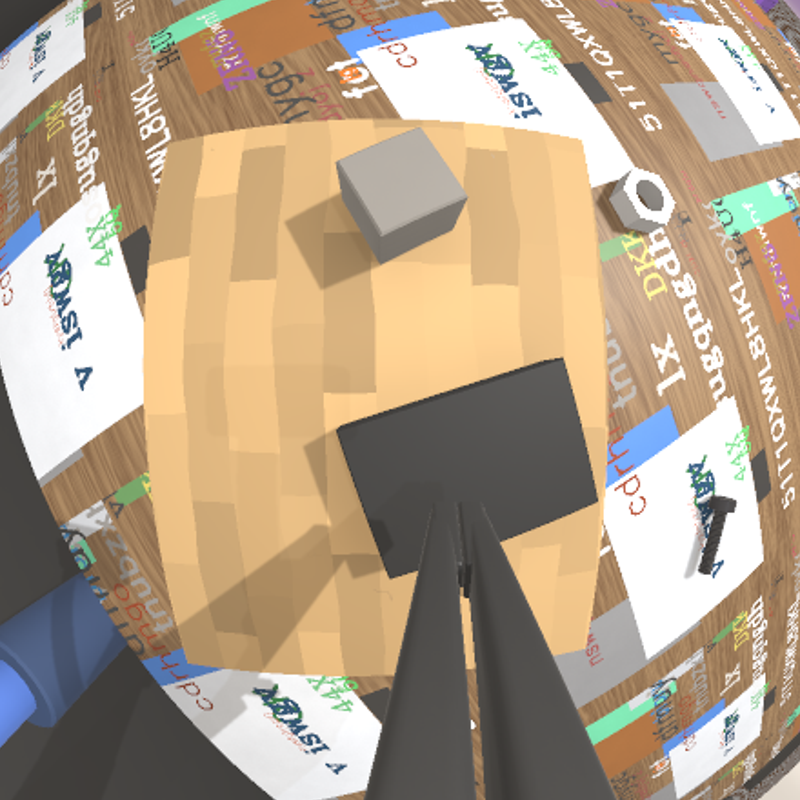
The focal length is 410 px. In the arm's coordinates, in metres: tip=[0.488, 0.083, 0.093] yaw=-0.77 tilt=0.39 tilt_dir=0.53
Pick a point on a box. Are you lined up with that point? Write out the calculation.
Box: pixel (471, 457)
Going straight down, the gripper lands at: (439, 490)
Error right in the image ≈ 0.014 m
Error up in the image ≈ 0.013 m
Image right, in the arm's axes = (cos(yaw), sin(yaw)) = (cos(-0.77), sin(-0.77)) = (0.718, -0.696)
Image up, in the arm's axes = (-sin(yaw), cos(yaw)) = (0.696, 0.718)
Move = error right * image right + error up * image up = 0.014 * (0.718, -0.696) + 0.013 * (0.696, 0.718) = (0.019, 0.000) m
Target = tip + move = (0.488, 0.083) + (0.019, 0.000) = (0.507, 0.083) m
Distance to move = sqrt(0.019^2 + 0.000^2) = 0.019 m
Lined up (within 0.02 m)? 0.019 < 0.02, so yes
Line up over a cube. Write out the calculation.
Cube: pixel (400, 193)
Going straight down, the gripper lands at: (439, 490)
Error right in the image ≈ -0.016 m
Error up in the image ≈ 0.120 m
Image right, in the arm's axes = (cos(yaw), sin(yaw)) = (cos(-0.77), sin(-0.77)) = (0.718, -0.696)
Image up, in the arm's axes = (-sin(yaw), cos(yaw)) = (0.696, 0.718)
Move = error right * image right + error up * image up = -0.016 * (0.718, -0.696) + 0.120 * (0.696, 0.718) = (0.072, 0.097) m
Target = tip + move = (0.488, 0.083) + (0.072, 0.097) = (0.560, 0.180) m
Distance to move = sqrt(0.072^2 + 0.097^2) = 0.121 m
Lined up before moving (within 0.02 m)? 0.121 >= 0.02, so no
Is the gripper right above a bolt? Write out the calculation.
Bolt: pixel (715, 530)
Going straight down, the gripper lands at: (439, 490)
Error right in the image ≈ 0.177 m
Error up in the image ≈ -0.046 m
Image right, in the arm's axes = (cos(yaw), sin(yaw)) = (cos(-0.77), sin(-0.77)) = (0.718, -0.696)
Image up, in the arm's axes = (-sin(yaw), cos(yaw)) = (0.696, 0.718)
Move = error right * image right + error up * image up = 0.177 * (0.718, -0.696) + (-0.046) * (0.696, 0.718) = (0.095, -0.156) m
Target = tip + move = (0.488, 0.083) + (0.095, -0.156) = (0.583, -0.073) m
Distance to move = sqrt(0.095^2 + (-0.156)^2) = 0.183 m
Lined up (within 0.02 m)? 0.183 >= 0.02, so no
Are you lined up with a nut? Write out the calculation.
Nut: pixel (651, 197)
Going straight down, the gripper lands at: (439, 490)
Error right in the image ≈ 0.132 m
Error up in the image ≈ 0.154 m
Image right, in the arm's axes = (cos(yaw), sin(yaw)) = (cos(-0.77), sin(-0.77)) = (0.718, -0.696)
Image up, in the arm's axes = (-sin(yaw), cos(yaw)) = (0.696, 0.718)
Move = error right * image right + error up * image up = 0.132 * (0.718, -0.696) + 0.154 * (0.696, 0.718) = (0.202, 0.019) m
Target = tip + move = (0.488, 0.083) + (0.202, 0.019) = (0.690, 0.102) m
Distance to move = sqrt(0.202^2 + 0.019^2) = 0.203 m
Lined up (within 0.02 m)? 0.203 >= 0.02, so no
